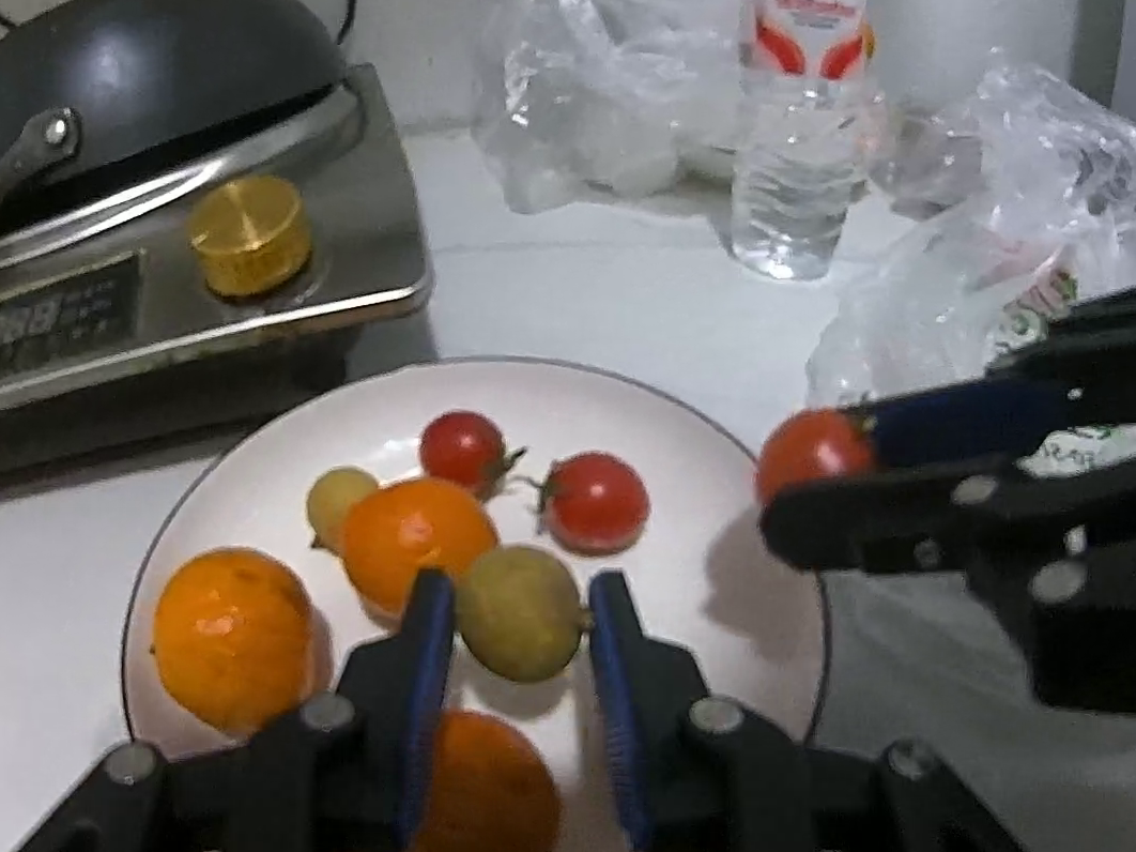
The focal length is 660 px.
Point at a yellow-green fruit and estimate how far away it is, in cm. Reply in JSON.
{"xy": [517, 598], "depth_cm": 11.1}
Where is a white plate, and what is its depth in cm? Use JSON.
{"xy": [707, 584], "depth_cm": 17.1}
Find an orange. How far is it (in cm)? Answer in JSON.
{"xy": [493, 806], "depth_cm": 9.7}
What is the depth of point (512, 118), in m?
0.350
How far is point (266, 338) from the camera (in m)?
0.194
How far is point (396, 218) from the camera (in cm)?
21.7
